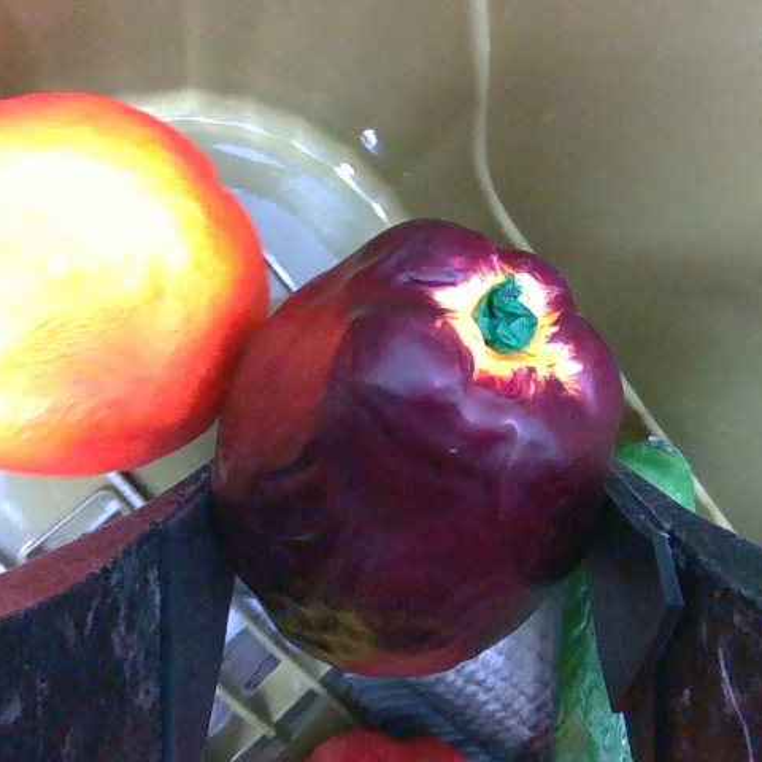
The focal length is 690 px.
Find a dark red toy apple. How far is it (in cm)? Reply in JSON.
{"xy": [411, 437], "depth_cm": 9.1}
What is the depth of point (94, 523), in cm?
16.6
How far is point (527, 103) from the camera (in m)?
0.128
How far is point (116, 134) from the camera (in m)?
0.116
